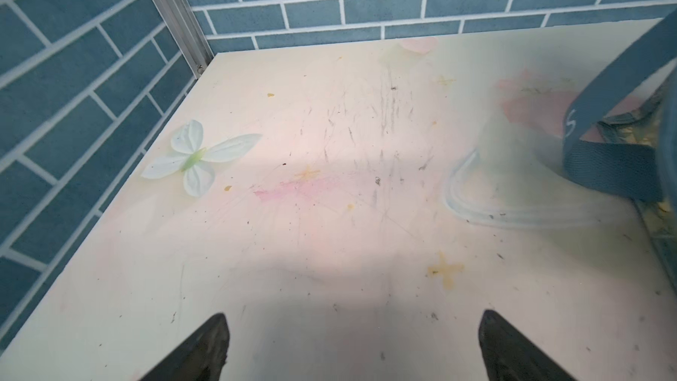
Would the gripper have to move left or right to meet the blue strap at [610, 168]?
right
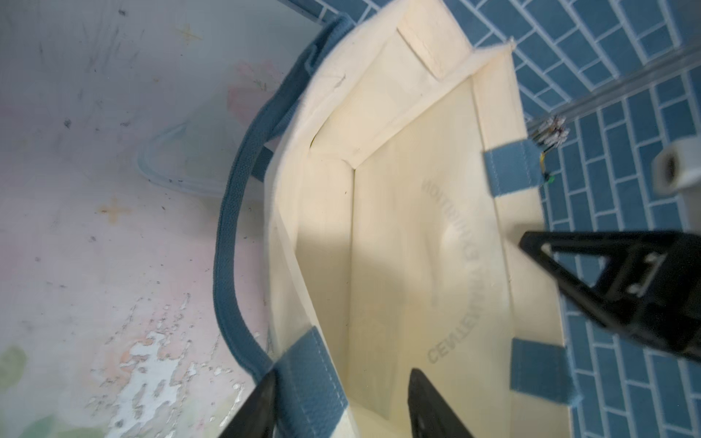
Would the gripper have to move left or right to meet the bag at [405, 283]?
right
